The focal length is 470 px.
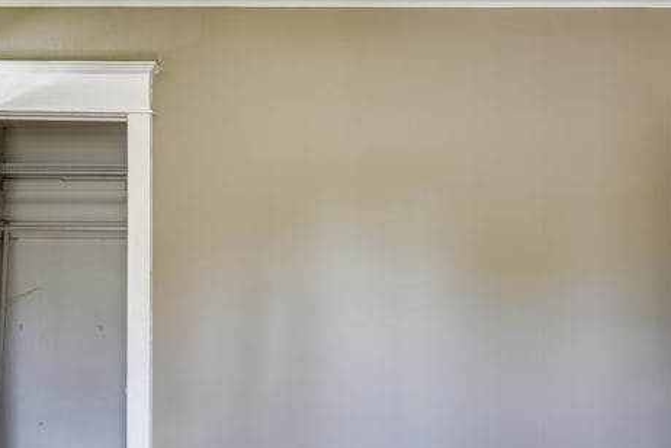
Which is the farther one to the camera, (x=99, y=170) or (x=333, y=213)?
(x=99, y=170)

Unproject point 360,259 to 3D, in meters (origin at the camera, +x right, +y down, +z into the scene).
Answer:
(0.11, 0.16, 2.11)

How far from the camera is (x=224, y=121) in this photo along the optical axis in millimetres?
2115

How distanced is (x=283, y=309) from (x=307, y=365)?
0.27m

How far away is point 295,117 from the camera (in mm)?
2126

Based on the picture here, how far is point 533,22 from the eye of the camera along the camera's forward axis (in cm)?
218

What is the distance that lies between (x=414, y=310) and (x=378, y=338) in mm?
204

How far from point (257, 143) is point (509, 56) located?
1.20 m

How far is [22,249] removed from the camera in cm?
284

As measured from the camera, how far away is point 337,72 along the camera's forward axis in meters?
2.14

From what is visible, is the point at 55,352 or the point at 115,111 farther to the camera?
the point at 55,352

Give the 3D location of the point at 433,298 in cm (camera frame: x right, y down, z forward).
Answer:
(43, 34, 212)

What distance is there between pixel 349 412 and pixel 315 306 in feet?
1.62

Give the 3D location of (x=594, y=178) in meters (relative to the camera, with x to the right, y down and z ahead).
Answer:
(1.16, -0.20, 2.17)

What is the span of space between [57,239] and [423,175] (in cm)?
226

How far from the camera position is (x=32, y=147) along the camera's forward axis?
2831mm

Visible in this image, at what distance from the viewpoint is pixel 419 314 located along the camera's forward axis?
2.12m

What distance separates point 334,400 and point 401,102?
53.9 inches

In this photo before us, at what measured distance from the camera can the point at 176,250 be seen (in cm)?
208

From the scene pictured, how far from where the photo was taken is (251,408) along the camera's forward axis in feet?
6.80

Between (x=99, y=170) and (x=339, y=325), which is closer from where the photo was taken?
(x=339, y=325)
